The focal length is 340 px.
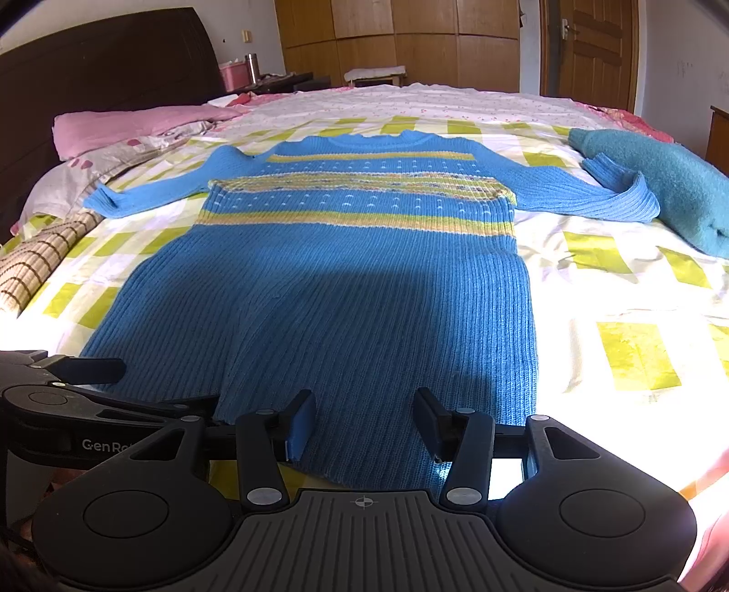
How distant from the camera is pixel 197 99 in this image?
119.6 centimetres

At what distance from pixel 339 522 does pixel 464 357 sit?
5.60 inches

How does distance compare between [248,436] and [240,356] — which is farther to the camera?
[240,356]

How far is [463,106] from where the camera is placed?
0.72 meters

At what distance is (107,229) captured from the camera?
16.07 inches

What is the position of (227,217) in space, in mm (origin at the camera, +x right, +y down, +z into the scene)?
(-149, -104, 335)

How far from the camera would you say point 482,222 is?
0.912ft

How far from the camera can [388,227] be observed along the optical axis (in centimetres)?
27.9

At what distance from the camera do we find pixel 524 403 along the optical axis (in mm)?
156

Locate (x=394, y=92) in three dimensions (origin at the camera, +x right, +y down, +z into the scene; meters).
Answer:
(0.096, -0.728, 0.942)

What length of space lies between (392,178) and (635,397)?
1.026 ft

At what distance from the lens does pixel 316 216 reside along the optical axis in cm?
30.2

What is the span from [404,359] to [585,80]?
2.99 m

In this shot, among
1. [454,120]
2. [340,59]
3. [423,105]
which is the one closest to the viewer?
[454,120]

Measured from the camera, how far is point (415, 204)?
0.30 metres

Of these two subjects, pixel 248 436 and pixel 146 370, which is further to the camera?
pixel 146 370

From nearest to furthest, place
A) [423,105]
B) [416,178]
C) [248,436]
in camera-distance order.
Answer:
1. [248,436]
2. [416,178]
3. [423,105]

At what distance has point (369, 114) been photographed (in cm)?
67.4

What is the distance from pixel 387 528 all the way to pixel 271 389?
0.13 metres

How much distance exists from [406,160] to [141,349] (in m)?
0.35

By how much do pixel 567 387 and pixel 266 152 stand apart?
0.49 metres

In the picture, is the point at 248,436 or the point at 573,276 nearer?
the point at 248,436

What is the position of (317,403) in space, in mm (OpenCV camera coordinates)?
(-24, 45, 166)
